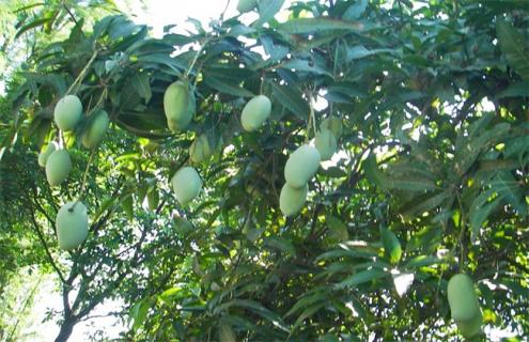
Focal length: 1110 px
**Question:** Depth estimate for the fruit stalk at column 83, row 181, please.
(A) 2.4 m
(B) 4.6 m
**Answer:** (A)

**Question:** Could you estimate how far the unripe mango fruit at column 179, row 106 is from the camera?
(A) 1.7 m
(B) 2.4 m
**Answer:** (B)

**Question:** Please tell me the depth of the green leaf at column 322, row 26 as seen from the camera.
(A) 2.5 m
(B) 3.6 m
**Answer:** (A)

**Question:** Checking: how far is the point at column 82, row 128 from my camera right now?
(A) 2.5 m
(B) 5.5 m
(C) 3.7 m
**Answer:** (A)

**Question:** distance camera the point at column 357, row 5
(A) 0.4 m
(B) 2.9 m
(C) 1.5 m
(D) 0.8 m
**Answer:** (B)

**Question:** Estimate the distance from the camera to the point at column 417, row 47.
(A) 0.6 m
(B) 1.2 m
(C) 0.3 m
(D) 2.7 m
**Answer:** (D)

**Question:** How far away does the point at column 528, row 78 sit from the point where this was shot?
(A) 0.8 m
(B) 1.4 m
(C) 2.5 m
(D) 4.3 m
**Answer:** (C)

